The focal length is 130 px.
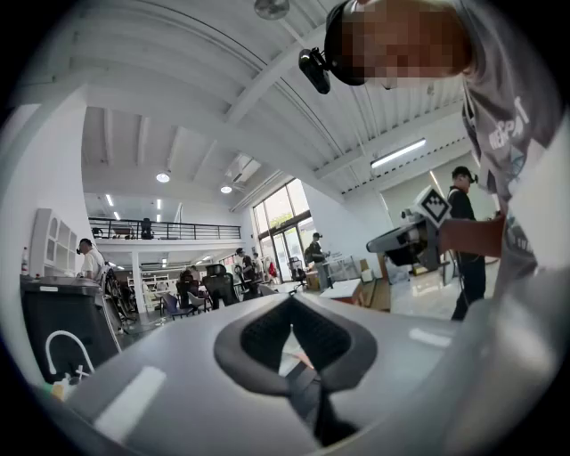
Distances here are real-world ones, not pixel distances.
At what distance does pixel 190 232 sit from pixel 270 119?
635.1 cm

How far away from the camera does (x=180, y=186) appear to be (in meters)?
5.546

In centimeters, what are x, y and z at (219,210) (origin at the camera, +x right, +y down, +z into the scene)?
(-388.4, -97.6, 700.0)

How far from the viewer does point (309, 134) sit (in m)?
1.726

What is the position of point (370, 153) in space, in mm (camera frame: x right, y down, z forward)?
(1501, -1382, 2084)

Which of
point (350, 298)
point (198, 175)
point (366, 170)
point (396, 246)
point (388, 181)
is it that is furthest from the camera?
point (198, 175)

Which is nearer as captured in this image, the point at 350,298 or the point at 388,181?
the point at 350,298

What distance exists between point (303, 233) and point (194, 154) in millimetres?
5833

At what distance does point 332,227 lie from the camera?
14.674 feet

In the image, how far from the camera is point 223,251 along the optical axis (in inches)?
265.99

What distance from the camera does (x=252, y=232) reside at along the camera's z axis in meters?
6.891

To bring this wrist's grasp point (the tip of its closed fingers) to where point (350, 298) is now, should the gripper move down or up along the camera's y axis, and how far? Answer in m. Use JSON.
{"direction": "down", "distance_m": 0.758}

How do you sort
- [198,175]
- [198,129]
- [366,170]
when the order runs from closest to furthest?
[198,129] < [366,170] < [198,175]

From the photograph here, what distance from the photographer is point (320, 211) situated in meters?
4.762

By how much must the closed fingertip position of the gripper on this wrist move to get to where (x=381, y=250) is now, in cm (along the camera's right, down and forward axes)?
(18.5, -0.6, 13.7)

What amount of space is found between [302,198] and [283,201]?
3.349 feet

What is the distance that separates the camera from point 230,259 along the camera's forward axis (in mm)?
7145

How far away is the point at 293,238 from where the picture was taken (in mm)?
5854

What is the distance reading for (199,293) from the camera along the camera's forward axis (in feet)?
8.998

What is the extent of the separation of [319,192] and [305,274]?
2946mm

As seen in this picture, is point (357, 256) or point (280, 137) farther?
point (357, 256)

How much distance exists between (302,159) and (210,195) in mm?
6411

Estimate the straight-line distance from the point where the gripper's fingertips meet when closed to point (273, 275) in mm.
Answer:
6058

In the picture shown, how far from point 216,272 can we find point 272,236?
4.698 metres

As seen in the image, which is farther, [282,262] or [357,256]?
[282,262]

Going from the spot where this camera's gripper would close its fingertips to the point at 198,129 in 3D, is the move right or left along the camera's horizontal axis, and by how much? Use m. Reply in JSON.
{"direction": "left", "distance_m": 0.882}

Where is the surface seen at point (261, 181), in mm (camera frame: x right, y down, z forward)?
(-1275, -2170, 5959)
